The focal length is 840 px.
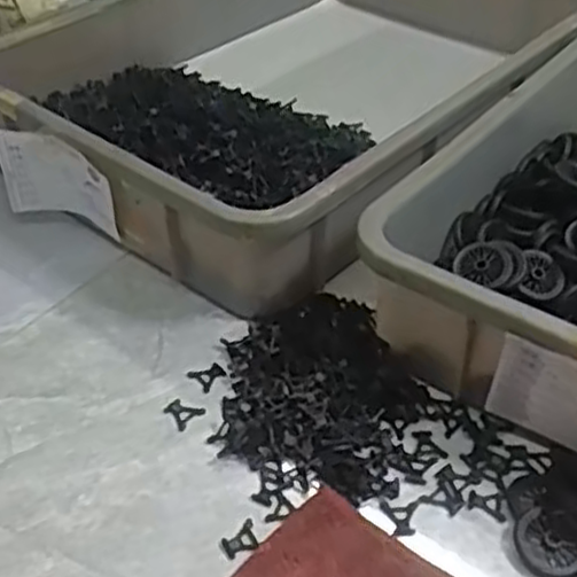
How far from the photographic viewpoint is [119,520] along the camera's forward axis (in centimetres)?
45.9

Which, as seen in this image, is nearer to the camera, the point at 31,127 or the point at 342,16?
the point at 31,127

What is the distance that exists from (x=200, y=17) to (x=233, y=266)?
424 millimetres

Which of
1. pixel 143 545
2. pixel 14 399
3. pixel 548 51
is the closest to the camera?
pixel 143 545

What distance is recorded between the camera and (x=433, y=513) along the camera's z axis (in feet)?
1.51

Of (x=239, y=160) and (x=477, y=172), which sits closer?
(x=477, y=172)

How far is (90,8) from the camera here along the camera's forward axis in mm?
783

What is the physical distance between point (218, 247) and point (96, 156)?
10.7cm

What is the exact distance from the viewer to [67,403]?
0.53 metres

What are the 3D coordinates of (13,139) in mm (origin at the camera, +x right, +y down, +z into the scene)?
(-202, -109, 611)

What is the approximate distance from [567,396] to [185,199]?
258 millimetres

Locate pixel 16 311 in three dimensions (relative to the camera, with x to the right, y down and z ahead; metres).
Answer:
(-0.193, 0.016, 0.591)

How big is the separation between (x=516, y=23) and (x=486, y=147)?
0.41 m

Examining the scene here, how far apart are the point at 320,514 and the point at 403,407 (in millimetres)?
96

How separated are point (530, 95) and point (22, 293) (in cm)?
40.4

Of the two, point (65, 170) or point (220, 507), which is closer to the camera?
point (220, 507)

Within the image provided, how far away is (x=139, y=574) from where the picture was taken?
431 mm

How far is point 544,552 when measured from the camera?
0.43 metres

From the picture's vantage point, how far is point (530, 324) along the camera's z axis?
0.44 m

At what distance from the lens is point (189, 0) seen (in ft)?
2.82

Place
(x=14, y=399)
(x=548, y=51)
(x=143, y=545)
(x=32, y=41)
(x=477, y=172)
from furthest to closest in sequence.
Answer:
(x=32, y=41) > (x=548, y=51) > (x=477, y=172) > (x=14, y=399) > (x=143, y=545)

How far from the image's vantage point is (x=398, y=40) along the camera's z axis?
939mm

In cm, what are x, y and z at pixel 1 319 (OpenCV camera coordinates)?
(-20.2, 2.2, 58.7)
